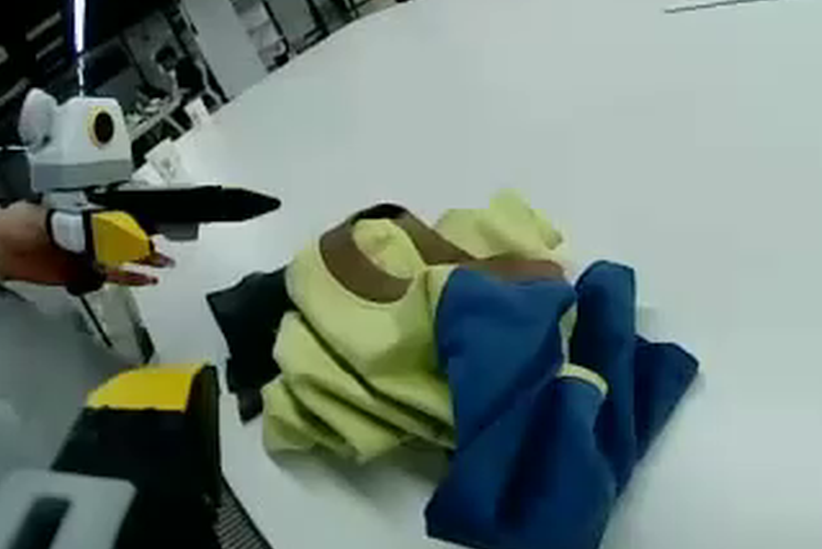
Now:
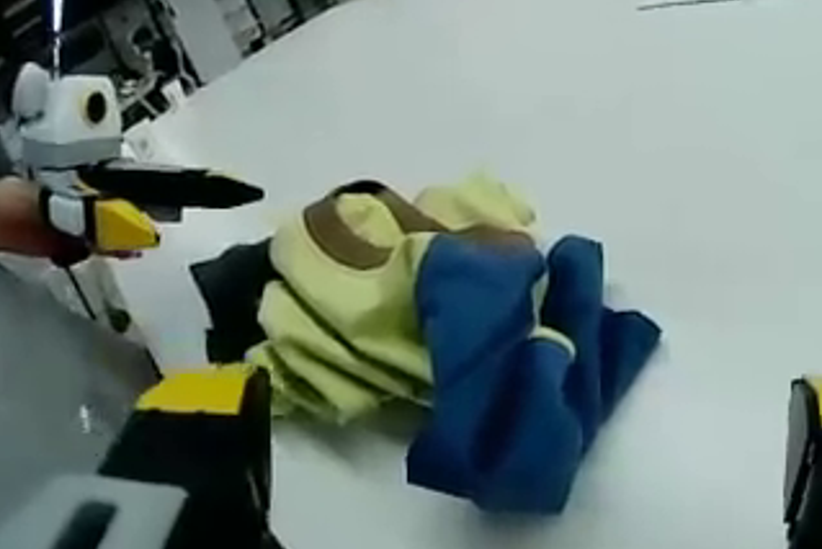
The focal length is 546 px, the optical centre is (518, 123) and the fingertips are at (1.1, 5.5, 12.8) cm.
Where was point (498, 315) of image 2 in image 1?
[525, 352]
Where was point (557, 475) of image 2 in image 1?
[589, 522]
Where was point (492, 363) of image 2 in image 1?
[518, 404]
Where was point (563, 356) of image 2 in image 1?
[593, 395]
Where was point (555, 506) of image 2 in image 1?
out of view
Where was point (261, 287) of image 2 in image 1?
[278, 318]
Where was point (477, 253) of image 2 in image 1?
[503, 285]
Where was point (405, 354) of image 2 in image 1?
[426, 394]
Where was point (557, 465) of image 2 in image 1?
[589, 511]
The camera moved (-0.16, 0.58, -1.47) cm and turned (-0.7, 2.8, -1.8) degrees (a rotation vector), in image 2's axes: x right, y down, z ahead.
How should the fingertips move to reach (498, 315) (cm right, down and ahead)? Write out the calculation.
In image 1: (525, 352)
Lens distortion: too large to triangulate
Depth by eye ≈ 18.0 cm
Right of the camera ≈ -0.7 cm
Down from the camera ≈ 6.6 cm
From the fingertips = (right, down, depth) - fingertips = (-0.7, 6.6, 18.0) - (1.1, 5.5, 12.8) = (-1.8, 1.1, 5.2) cm
Would closing now pinch that exact spot? no
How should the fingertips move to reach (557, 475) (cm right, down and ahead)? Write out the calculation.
In image 1: (589, 522)
Lens distortion: too large to triangulate
Depth by eye ≈ 14.4 cm
Right of the camera ≈ 1.2 cm
Down from the camera ≈ 10.9 cm
From the fingertips = (right, down, depth) - fingertips = (1.2, 10.9, 14.4) - (1.1, 5.5, 12.8) = (0.1, 5.4, 1.6) cm
Would closing now pinch that exact spot? no
